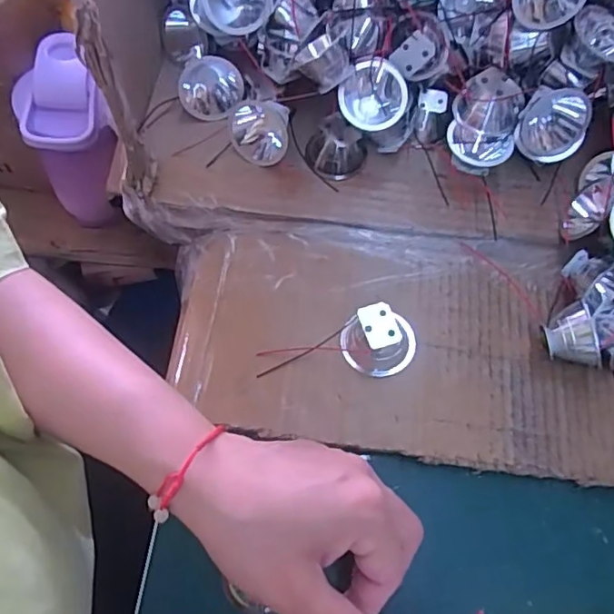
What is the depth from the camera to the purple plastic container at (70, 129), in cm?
53.1
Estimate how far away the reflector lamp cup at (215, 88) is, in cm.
41.6
